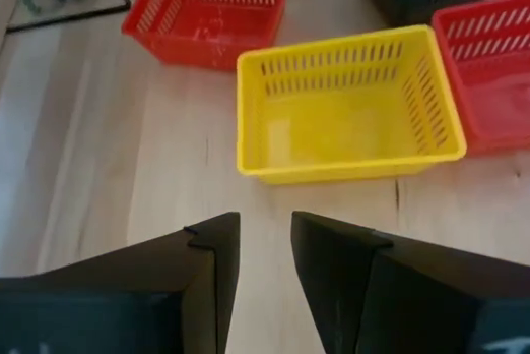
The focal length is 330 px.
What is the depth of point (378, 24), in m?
0.34
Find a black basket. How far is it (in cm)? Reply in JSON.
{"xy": [407, 4], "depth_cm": 27.6}
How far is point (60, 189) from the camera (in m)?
0.35
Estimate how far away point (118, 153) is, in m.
0.35
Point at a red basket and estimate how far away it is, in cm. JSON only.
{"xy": [498, 33], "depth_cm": 27.1}
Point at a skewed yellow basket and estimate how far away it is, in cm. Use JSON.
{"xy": [346, 108], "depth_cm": 31.0}
